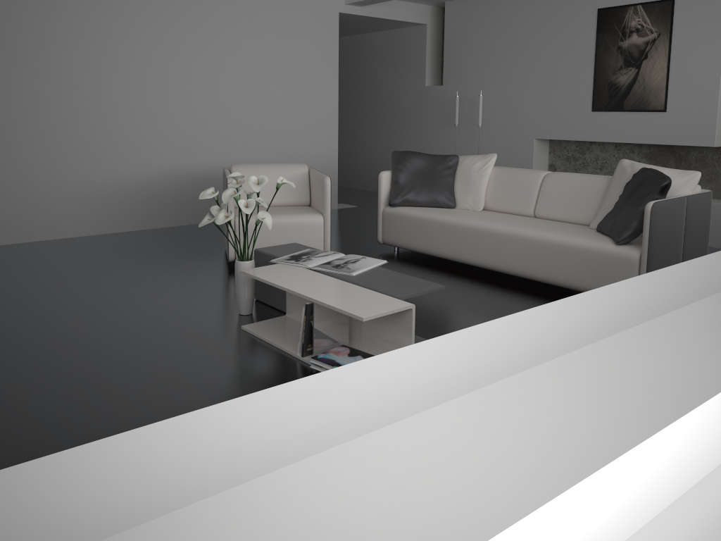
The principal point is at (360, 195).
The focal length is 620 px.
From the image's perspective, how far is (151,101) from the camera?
5.84 meters

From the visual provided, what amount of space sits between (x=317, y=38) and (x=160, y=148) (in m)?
2.17

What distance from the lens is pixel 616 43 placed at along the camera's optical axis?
19.6 ft

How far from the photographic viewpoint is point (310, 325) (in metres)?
2.82

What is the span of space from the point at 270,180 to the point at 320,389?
4.54m

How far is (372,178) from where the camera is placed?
29.6 feet

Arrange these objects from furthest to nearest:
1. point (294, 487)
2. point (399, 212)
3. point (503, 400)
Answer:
point (399, 212) → point (503, 400) → point (294, 487)

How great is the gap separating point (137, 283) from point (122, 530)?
3.95 meters

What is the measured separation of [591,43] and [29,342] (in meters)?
5.50

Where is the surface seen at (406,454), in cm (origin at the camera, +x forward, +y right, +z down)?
(36, 3, 15)

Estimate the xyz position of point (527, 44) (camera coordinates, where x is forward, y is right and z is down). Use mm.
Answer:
(6769, 1818, -1659)

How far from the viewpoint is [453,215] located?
4606 mm

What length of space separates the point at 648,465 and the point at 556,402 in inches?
2.6

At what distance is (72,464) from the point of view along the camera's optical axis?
1.49 feet

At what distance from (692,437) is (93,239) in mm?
5644

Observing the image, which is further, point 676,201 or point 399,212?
point 399,212

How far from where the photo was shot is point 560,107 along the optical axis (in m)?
6.51

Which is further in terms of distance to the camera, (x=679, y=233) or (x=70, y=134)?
(x=70, y=134)

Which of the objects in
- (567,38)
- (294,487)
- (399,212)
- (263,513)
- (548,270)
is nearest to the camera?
(263,513)

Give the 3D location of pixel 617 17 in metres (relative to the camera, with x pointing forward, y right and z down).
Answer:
(5.94, 2.47, -1.71)

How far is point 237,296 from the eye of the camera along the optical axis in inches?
136

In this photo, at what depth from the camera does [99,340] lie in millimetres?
3066

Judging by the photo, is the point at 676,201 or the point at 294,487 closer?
the point at 294,487
